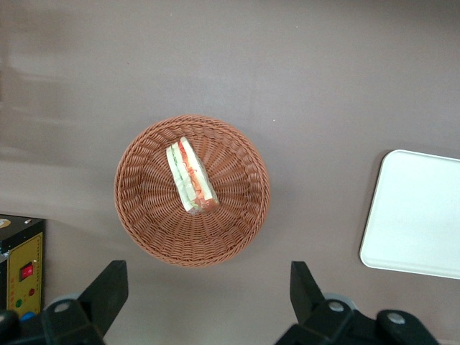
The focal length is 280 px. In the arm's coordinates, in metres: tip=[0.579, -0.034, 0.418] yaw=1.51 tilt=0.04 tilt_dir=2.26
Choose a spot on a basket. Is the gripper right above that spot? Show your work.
Basket: pixel (144, 215)
Where the gripper would land: (218, 175)
Error right in the image ≈ -0.152 m
Error up in the image ≈ -0.079 m
Image right, in the arm's axes = (cos(yaw), sin(yaw)) = (cos(1.51), sin(1.51)) = (0.061, 0.998)
Image up, in the arm's axes = (-sin(yaw), cos(yaw)) = (-0.998, 0.061)
Move = error right × image right + error up × image up = -0.152 × (0.061, 0.998) + (-0.079) × (-0.998, 0.061) = (0.070, -0.157) m
Goal = tip + move = (0.579, -0.034) + (0.070, -0.157) = (0.649, -0.191) m
Distance to move = √(0.070² + (-0.157)²) = 0.172 m
Lined up (within 0.02 m)? 0.172 ≥ 0.02, so no
